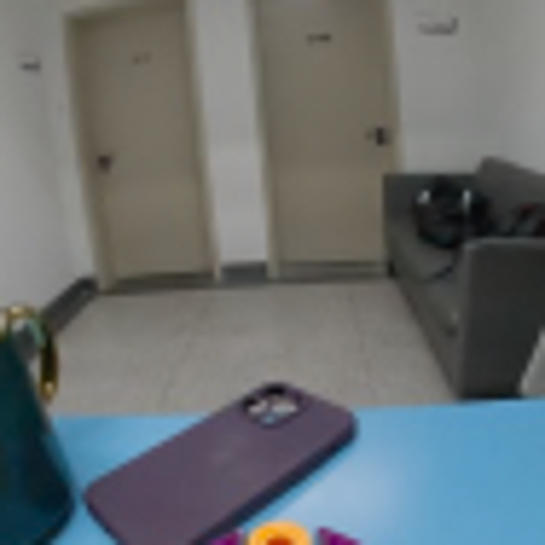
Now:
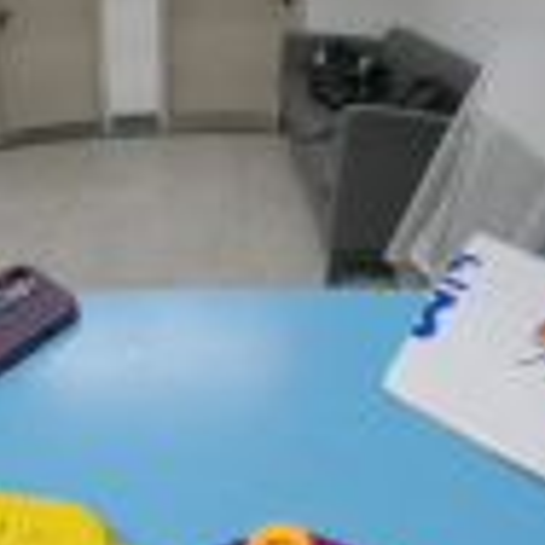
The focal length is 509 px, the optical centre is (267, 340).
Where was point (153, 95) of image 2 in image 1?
[263, 245]
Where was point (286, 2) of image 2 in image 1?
[381, 143]
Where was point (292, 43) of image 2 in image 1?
[392, 184]
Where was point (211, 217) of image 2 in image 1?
[333, 363]
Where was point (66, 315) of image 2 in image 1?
[346, 432]
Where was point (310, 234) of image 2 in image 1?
[432, 375]
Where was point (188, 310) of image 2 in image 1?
[458, 423]
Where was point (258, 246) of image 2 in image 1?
[383, 390]
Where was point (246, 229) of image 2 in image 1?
[369, 373]
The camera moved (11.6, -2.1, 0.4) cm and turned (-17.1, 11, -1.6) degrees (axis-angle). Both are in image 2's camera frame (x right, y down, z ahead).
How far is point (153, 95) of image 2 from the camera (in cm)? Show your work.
Match in image 1: (263, 245)
Lens distortion: too large to triangulate
Depth by eye ≈ 299.6 cm
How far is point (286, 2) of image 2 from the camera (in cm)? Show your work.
Match in image 1: (381, 143)
Lens distortion: too large to triangulate
Depth by eye ≈ 272.4 cm
